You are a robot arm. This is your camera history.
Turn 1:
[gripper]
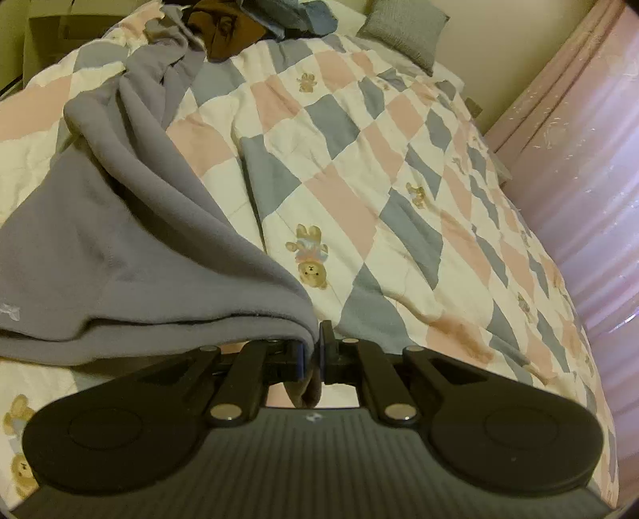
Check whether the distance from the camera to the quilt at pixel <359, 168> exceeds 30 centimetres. Yes
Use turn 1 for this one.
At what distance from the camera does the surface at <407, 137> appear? About 70.2 centimetres from the camera.
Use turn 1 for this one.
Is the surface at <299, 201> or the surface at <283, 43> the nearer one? Pretty sure it's the surface at <299, 201>.
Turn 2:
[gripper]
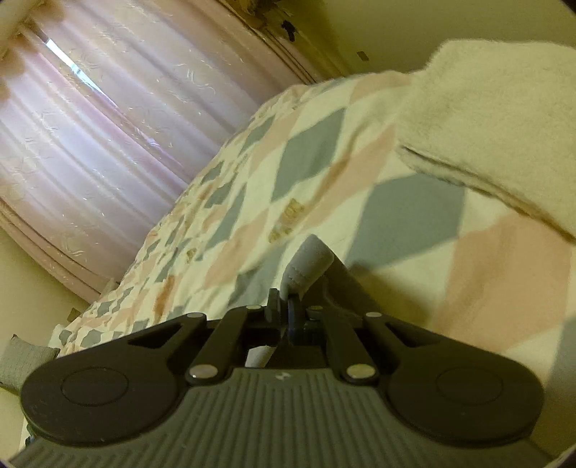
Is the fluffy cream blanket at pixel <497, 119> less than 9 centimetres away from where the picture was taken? No
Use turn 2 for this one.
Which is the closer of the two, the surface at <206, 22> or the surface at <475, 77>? The surface at <475, 77>.
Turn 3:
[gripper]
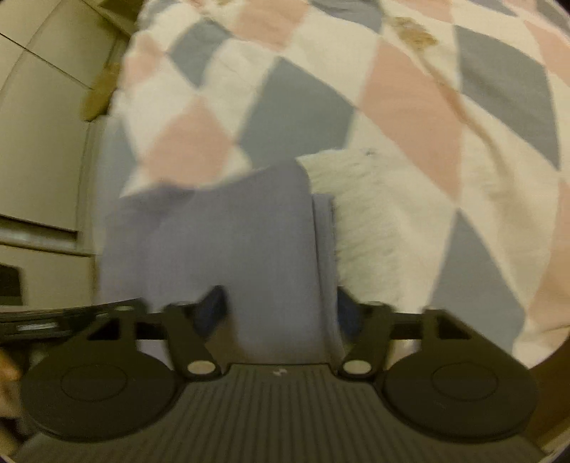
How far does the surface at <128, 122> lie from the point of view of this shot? Around 37.6 centimetres.
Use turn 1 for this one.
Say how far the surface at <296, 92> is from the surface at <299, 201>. My estimate is 33.6 centimetres.
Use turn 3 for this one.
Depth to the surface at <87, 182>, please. About 131.7 centimetres from the camera.
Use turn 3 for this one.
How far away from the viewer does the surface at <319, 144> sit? Around 28.5 centimetres.
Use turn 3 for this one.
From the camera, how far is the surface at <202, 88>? It's roughly 36.9 centimetres from the lens.
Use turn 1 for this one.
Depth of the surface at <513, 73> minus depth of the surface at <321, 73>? Around 70.2 centimetres deeper.
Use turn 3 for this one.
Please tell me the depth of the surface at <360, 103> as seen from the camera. 26.9 centimetres, roughly.
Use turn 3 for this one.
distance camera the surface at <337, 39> The camera is 30.4 centimetres from the surface at <337, 39>.
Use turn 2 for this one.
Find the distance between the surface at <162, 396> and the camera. It's roughly 4.5 centimetres from the lens.
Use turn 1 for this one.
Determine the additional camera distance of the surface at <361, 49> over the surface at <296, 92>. 37.8 centimetres, approximately.
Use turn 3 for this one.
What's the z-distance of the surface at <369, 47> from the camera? Maybe 28.8 centimetres.
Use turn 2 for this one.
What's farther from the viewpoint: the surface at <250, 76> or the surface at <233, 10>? The surface at <250, 76> lies farther out.
